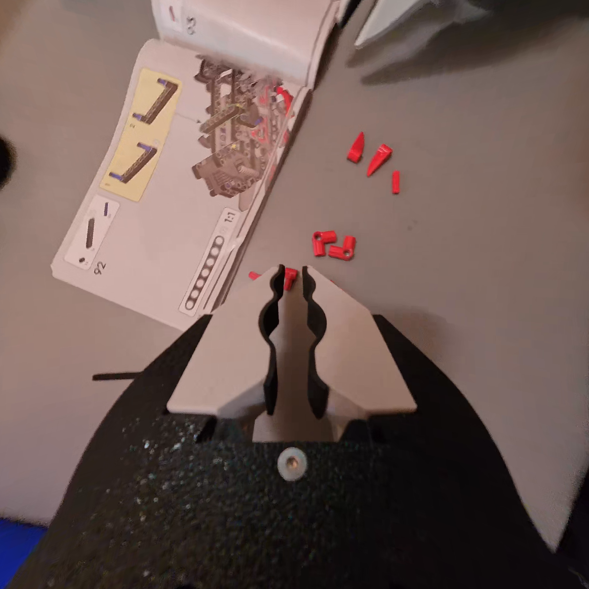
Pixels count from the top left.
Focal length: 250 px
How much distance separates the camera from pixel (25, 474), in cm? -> The depth is 16.9 cm.
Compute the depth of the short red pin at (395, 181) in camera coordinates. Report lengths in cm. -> Depth: 17.0 cm.
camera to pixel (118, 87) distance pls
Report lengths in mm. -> Estimated at 194 mm.
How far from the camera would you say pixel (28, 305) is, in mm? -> Approximately 181 mm.
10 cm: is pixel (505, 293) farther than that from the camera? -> yep
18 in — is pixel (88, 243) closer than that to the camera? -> yep
